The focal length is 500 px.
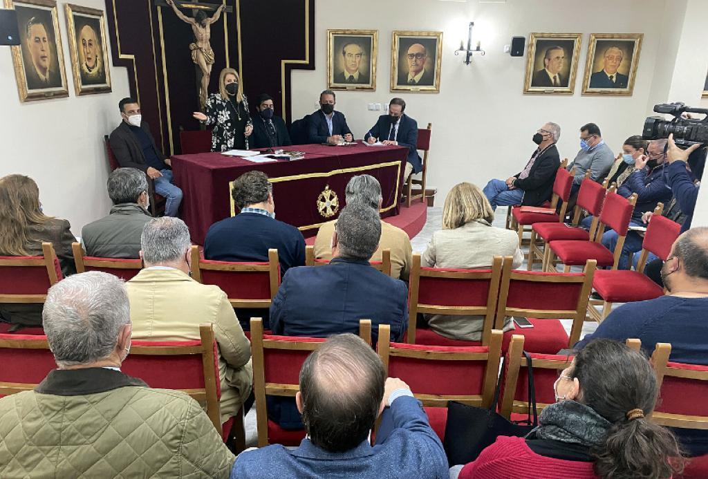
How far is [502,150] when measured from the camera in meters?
7.02

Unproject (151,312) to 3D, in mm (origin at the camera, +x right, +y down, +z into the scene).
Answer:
(-722, 261, 1767)

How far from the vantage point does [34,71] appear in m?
3.91

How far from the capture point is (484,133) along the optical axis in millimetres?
6961

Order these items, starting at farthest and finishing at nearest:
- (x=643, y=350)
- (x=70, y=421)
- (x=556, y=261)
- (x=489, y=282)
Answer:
(x=556, y=261) > (x=489, y=282) > (x=643, y=350) > (x=70, y=421)

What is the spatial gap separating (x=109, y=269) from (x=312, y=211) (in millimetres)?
2668

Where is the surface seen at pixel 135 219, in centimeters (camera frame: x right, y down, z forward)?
(-122, -11, 277)

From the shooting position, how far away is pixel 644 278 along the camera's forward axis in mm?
3363

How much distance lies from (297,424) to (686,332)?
4.58ft

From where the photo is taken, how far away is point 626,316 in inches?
69.5

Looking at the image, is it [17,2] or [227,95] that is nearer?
[17,2]

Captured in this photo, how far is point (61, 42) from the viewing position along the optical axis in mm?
4312

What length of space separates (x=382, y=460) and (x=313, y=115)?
19.1 feet

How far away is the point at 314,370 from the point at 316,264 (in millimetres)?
1446

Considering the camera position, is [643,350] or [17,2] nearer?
[643,350]

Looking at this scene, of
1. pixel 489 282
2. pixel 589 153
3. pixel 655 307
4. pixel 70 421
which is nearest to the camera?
pixel 70 421

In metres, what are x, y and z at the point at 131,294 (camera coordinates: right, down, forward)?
(-0.79, 0.20, 1.76)

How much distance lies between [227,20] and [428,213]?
374 cm

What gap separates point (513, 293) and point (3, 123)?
12.0ft

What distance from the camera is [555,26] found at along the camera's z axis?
6.41 m

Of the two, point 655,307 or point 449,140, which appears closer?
point 655,307

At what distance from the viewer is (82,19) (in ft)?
15.2

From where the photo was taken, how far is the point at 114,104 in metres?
5.29
